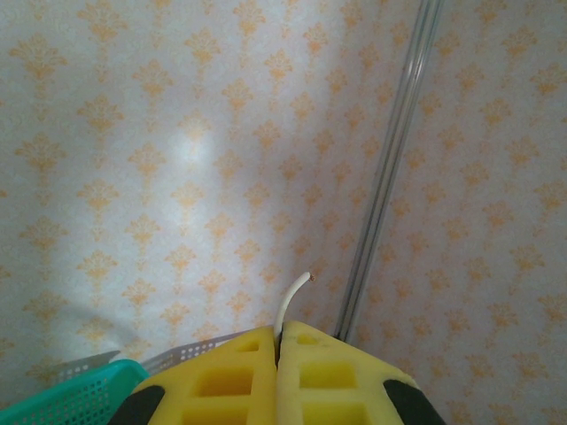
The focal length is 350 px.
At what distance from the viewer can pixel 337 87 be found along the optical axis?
710mm

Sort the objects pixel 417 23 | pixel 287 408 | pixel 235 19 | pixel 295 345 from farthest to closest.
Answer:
pixel 417 23 > pixel 235 19 > pixel 295 345 > pixel 287 408

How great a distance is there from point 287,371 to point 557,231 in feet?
2.332

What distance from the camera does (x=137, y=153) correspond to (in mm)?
547

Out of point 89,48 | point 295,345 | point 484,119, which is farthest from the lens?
point 484,119

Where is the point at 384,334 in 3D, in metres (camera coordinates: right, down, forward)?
(0.273, 0.313, 0.897)

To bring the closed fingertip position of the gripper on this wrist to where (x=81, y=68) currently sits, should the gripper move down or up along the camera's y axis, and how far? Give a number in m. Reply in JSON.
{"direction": "up", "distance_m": 0.231}

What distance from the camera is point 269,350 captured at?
76 millimetres

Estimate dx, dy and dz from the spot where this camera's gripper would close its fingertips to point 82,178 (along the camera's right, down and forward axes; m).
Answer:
(-0.294, -0.087, 0.423)

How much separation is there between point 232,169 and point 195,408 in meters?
0.604

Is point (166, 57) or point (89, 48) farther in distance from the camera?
point (166, 57)

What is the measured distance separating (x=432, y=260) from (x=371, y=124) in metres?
0.339

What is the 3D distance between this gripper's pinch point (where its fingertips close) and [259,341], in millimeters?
15

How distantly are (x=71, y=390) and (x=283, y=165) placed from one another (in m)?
0.535

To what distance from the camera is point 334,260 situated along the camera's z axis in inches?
35.35

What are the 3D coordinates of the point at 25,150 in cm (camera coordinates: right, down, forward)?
(-34.3, -8.5, 46.6)

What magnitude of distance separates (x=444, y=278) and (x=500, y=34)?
19.57 inches

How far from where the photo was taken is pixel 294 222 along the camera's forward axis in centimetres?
77.7

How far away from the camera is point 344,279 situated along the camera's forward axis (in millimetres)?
947

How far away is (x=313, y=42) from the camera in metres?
0.644

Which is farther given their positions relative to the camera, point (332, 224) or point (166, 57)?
point (332, 224)

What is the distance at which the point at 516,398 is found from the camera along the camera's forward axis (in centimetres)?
65.2

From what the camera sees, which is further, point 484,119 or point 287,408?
point 484,119

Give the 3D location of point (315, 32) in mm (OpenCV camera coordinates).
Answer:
(68, -335, 641)

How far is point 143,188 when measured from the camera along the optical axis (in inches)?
22.47

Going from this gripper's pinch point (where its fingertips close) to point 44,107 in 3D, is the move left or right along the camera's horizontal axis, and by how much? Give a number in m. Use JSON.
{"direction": "left", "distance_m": 0.314}

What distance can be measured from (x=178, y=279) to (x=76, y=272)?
0.574ft
